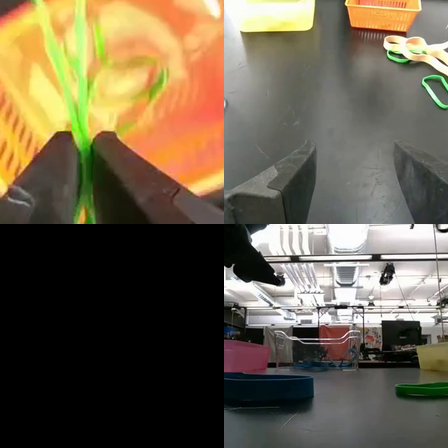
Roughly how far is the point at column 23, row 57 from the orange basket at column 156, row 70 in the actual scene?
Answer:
I'd say 7.4cm.
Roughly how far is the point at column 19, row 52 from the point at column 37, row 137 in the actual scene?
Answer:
I'd say 5.1cm.
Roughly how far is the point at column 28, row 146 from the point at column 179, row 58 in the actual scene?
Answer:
I'd say 9.5cm.
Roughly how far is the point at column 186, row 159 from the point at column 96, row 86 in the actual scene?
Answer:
I'd say 6.2cm.
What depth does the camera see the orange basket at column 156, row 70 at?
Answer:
Roughly 24.3cm from the viewpoint.
